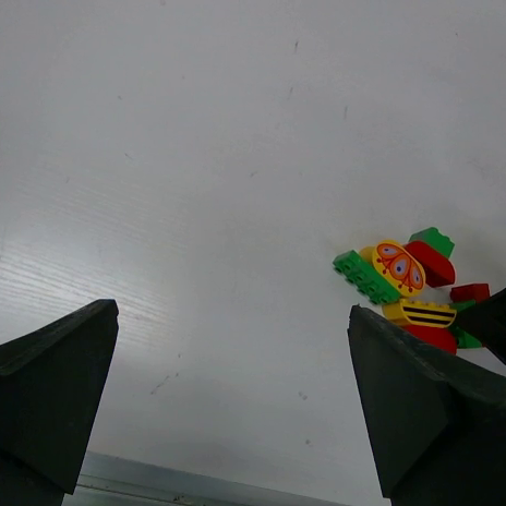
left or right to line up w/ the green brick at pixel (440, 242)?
right
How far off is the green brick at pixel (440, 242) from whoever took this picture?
16.6 in
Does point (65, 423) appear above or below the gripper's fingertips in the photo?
below
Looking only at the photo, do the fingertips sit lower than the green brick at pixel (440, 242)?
yes
